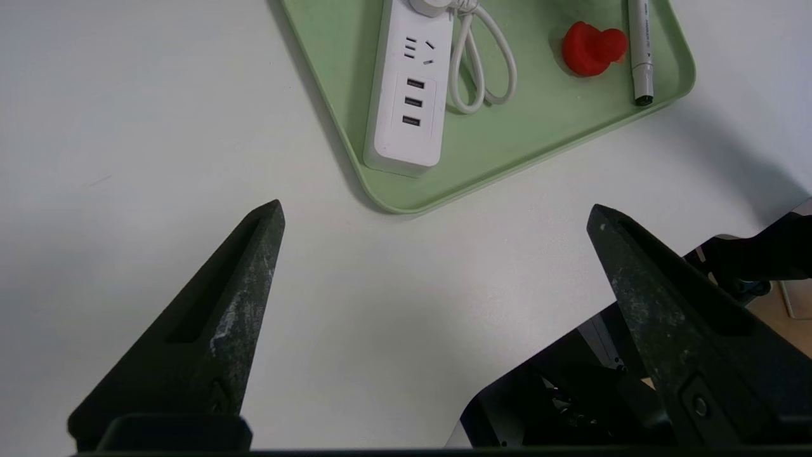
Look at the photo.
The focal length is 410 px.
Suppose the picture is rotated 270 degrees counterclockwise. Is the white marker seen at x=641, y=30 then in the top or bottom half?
bottom
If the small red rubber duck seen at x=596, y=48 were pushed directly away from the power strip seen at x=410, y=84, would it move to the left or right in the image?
right
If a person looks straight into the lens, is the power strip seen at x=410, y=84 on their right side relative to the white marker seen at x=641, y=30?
yes
